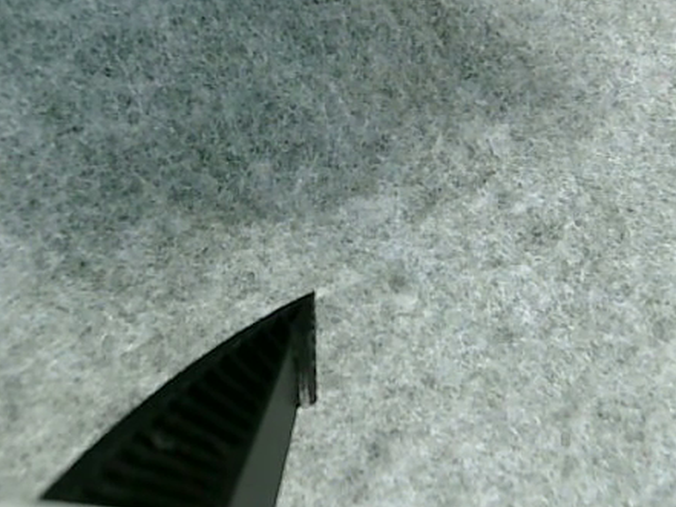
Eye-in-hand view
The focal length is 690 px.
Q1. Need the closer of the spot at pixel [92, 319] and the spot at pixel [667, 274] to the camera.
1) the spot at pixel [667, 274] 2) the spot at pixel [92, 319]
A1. 2

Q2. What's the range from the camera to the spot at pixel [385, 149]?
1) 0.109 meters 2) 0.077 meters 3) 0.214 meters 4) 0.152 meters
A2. 4

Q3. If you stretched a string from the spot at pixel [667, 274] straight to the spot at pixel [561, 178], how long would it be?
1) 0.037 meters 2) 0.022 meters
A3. 1

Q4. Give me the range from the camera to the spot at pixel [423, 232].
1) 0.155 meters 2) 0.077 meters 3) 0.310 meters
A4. 1

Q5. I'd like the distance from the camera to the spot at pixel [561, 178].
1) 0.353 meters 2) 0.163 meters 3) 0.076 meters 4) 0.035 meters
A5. 2

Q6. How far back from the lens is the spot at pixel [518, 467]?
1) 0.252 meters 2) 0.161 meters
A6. 2

